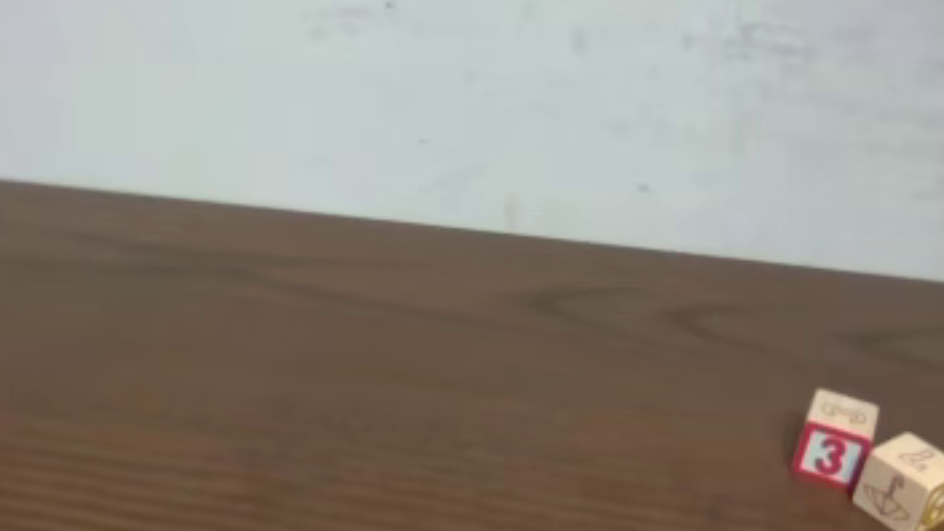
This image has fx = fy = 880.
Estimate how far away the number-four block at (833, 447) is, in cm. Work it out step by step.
Actual span ≈ 4.1 cm
Edges: (821, 482), (851, 398)
Apparent span = sqrt((851 - 821)^2 + (482 - 398)^2) = 89 px
Distance from the camera = focal length * actual span / apparent span = 880 * 4.1 / 89 = 40.5 cm
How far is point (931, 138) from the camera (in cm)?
55.2
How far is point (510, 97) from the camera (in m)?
0.566
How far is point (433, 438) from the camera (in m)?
0.411
